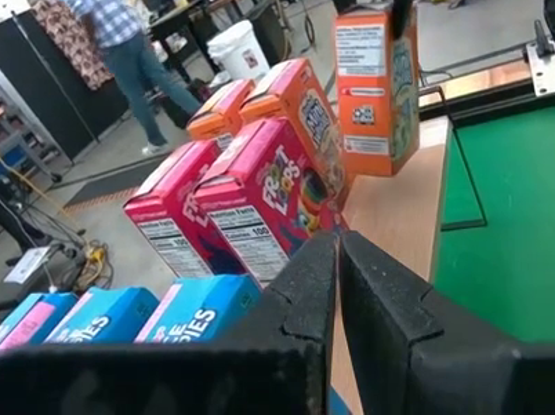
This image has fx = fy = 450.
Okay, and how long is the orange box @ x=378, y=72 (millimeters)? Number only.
125

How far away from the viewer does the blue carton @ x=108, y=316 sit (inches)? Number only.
8

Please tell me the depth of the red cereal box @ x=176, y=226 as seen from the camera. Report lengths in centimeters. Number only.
29

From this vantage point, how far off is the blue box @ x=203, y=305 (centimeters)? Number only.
17

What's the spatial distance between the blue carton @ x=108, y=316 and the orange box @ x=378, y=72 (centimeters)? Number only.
23

